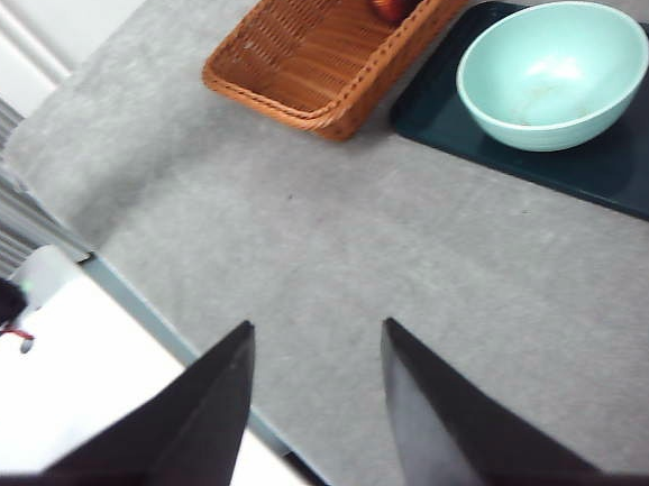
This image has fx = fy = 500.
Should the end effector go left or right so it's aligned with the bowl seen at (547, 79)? Going by the photo, right.
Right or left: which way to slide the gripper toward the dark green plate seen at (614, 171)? The answer is right.
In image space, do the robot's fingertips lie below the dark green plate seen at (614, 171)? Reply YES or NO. YES.
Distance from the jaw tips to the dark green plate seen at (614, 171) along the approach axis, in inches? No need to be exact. 9 in along the approach axis.
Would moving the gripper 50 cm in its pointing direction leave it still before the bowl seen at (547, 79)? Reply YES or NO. NO
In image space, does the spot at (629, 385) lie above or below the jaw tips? The spot at (629, 385) appears below the jaw tips in the photo.
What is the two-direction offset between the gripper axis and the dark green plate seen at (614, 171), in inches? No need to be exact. It's 8 in right and 1 in down.
